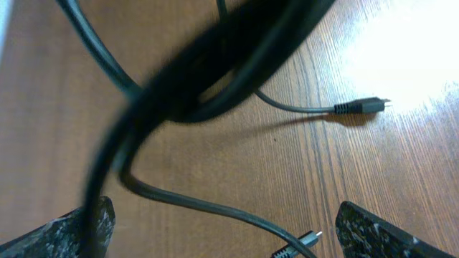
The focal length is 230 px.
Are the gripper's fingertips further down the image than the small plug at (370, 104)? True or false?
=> true
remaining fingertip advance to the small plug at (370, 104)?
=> 15.2 centimetres
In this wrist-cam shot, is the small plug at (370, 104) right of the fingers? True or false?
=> true
